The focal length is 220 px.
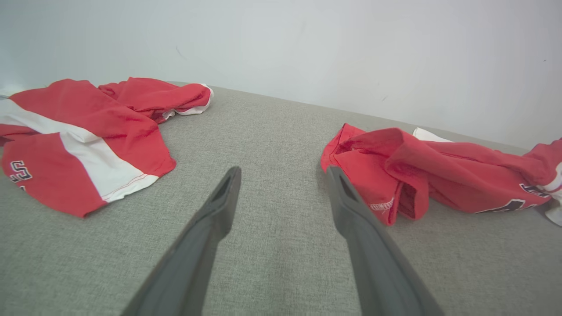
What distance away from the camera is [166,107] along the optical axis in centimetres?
28.5

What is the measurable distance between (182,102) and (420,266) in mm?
339

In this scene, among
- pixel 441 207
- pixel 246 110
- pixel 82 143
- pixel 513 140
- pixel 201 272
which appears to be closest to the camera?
pixel 201 272

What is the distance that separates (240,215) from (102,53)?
28.57 inches

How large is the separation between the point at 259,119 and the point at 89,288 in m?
0.269

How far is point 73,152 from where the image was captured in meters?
0.205

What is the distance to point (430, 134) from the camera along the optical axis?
1.291 ft

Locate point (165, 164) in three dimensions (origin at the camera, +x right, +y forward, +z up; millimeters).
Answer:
(-124, 223, 3)

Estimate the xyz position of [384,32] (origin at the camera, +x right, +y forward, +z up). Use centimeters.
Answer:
(25.4, 52.0, 33.6)

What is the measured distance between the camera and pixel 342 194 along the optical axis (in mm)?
87

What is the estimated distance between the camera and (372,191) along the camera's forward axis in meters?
0.188

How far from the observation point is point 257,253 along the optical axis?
0.172 metres

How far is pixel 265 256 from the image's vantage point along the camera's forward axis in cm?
17.1

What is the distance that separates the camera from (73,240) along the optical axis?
0.159 metres

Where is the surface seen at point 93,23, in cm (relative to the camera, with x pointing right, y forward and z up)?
(-51.4, 54.4, 39.1)

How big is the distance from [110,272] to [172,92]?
0.243 m

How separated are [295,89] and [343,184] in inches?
22.40

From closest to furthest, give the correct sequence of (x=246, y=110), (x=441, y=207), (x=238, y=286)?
1. (x=238, y=286)
2. (x=441, y=207)
3. (x=246, y=110)

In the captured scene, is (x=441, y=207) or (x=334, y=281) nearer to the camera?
(x=334, y=281)

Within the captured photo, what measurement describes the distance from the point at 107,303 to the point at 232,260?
86 millimetres

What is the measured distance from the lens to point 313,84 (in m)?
0.602

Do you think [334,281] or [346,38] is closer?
[334,281]

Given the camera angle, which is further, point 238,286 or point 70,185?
point 70,185
